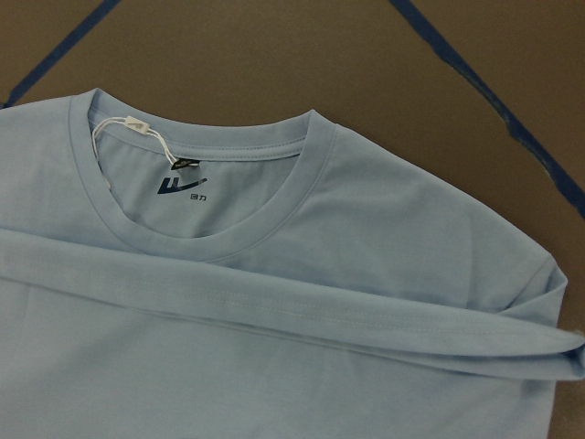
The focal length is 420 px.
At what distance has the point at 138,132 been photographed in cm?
30.3

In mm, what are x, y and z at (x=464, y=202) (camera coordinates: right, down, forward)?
(106, -10, 262)

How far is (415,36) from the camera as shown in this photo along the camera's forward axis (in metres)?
0.271

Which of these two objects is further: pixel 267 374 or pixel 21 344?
pixel 21 344

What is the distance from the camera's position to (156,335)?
0.958 ft

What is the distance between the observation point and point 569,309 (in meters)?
0.249

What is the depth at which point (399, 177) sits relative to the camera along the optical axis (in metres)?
0.269

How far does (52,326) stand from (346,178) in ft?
0.775

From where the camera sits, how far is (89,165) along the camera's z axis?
30.8 cm

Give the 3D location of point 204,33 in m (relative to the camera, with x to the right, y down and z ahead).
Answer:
(-0.063, -0.130, 0.297)

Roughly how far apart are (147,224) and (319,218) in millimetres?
122

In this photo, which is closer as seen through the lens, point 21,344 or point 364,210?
point 364,210

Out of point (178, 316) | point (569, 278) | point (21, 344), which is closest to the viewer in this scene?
point (569, 278)

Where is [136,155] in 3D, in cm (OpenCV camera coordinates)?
(-11.2, -4.4, 30.2)

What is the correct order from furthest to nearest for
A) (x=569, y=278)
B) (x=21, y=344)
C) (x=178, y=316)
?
(x=21, y=344) → (x=178, y=316) → (x=569, y=278)

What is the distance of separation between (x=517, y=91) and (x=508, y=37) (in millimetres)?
34

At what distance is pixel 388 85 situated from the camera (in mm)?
273

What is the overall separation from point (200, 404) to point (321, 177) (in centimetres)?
17.2

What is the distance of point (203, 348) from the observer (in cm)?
28.6

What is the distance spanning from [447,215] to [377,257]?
50mm

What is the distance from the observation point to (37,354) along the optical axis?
1.010 feet

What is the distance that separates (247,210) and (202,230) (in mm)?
34

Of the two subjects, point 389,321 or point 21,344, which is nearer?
point 389,321
